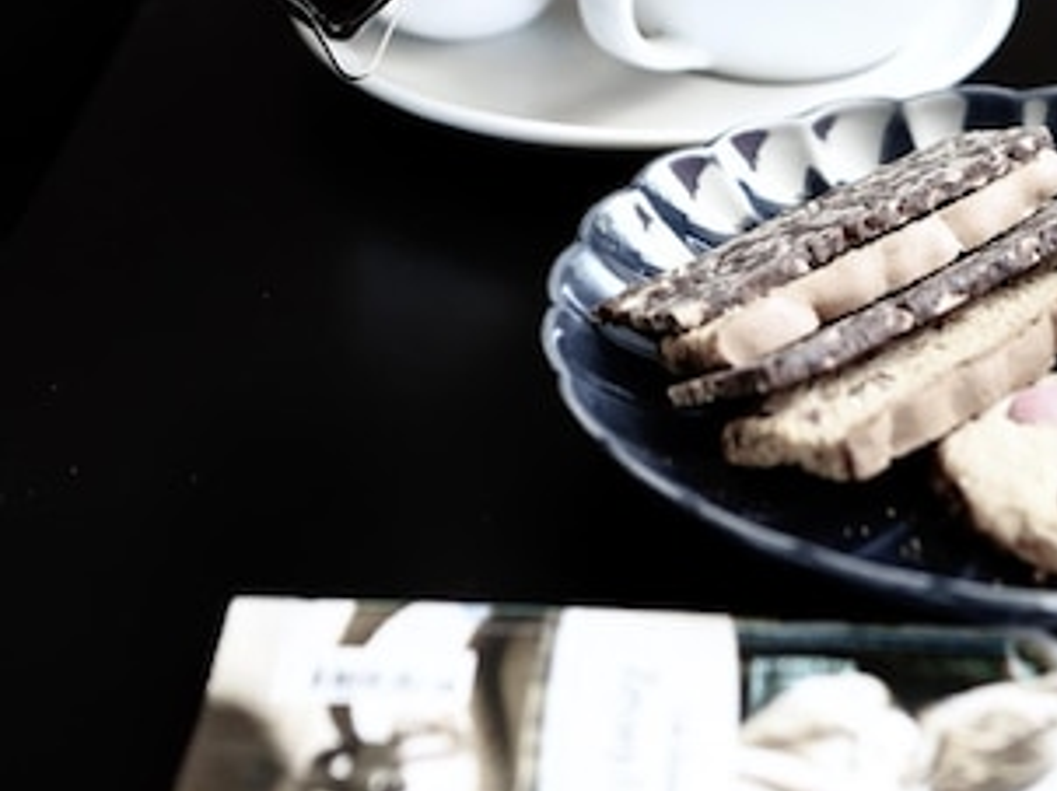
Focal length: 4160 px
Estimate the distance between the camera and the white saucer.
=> About 0.917 meters.
